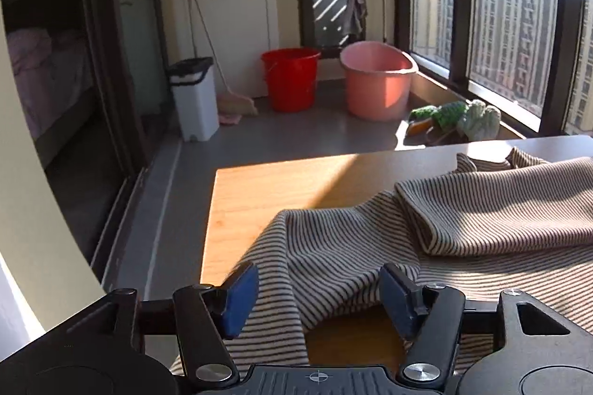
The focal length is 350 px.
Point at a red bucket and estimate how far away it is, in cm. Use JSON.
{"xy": [290, 79], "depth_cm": 185.6}
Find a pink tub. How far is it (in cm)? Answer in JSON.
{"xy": [377, 80], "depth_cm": 170.3}
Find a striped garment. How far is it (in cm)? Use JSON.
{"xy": [481, 231], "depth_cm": 27.0}
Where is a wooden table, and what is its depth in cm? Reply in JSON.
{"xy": [268, 194], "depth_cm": 36.1}
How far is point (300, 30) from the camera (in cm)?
207.3
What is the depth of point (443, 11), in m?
1.72
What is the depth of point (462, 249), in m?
0.25
